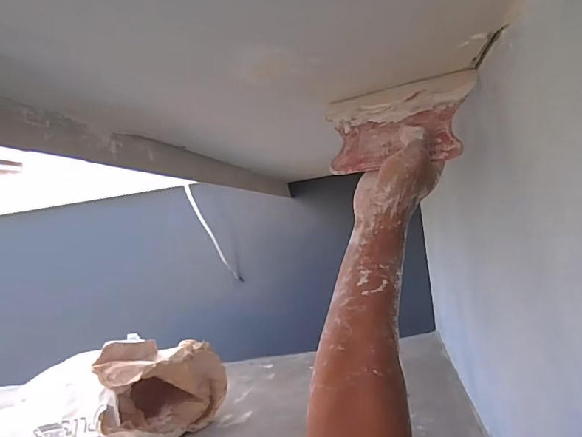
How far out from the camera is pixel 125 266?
1.80m

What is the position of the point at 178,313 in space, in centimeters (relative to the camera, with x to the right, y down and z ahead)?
(-39.1, 33.9, 160.8)

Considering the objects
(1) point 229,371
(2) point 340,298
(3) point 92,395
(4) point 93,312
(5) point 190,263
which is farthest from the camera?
(4) point 93,312

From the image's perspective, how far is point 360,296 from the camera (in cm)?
40.4

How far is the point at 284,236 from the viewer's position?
57.01 inches

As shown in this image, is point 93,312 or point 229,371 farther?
point 93,312

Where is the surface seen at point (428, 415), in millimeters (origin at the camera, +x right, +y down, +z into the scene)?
(266, 379, 831)

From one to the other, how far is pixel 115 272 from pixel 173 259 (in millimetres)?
251

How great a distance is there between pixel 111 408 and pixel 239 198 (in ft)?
2.35

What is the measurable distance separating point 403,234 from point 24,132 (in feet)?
1.12

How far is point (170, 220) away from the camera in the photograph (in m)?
1.70

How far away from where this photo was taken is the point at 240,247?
4.738 ft

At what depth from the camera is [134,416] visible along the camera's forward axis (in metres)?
0.93

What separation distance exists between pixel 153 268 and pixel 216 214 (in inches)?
18.22

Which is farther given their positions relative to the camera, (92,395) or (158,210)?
(158,210)

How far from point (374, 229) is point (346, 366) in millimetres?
128

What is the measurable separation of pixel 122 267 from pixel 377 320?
62.70 inches

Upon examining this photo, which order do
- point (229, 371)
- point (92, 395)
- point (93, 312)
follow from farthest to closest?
1. point (93, 312)
2. point (229, 371)
3. point (92, 395)

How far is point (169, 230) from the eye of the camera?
5.563ft

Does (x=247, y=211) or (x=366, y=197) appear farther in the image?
(x=247, y=211)

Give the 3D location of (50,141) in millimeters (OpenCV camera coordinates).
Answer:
(-213, -67, 430)

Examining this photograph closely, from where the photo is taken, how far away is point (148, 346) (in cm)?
93.0

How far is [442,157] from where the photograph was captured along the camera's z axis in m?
0.43
